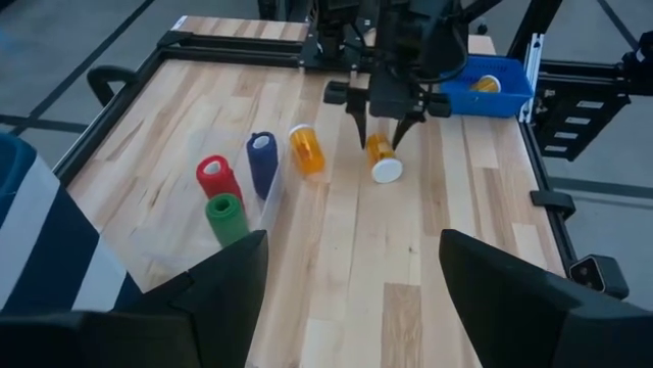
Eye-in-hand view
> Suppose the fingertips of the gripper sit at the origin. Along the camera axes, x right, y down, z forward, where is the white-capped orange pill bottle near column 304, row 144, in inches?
(-1.9, -3.4, 16.4)
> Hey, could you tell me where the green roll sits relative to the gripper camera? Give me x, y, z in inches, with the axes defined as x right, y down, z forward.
(-4.3, 1.1, 13.9)
